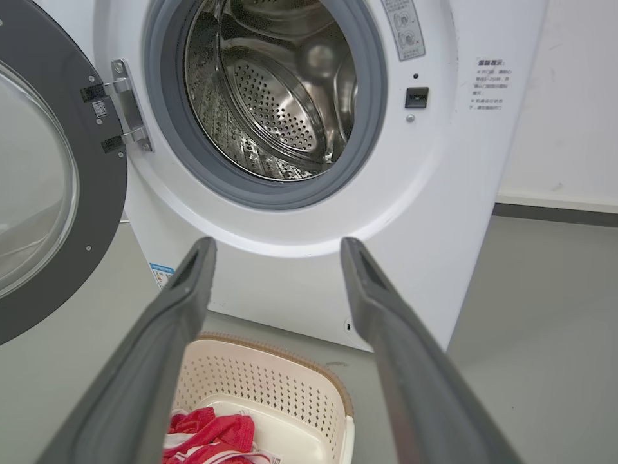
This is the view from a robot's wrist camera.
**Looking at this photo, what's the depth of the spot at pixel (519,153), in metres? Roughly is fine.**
0.89

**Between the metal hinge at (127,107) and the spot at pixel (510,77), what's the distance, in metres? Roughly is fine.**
0.49

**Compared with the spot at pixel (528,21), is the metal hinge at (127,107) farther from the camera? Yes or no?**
Yes.

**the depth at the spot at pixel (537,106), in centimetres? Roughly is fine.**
82

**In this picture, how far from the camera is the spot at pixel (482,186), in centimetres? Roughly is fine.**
38

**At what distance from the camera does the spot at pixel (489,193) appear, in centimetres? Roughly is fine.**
38

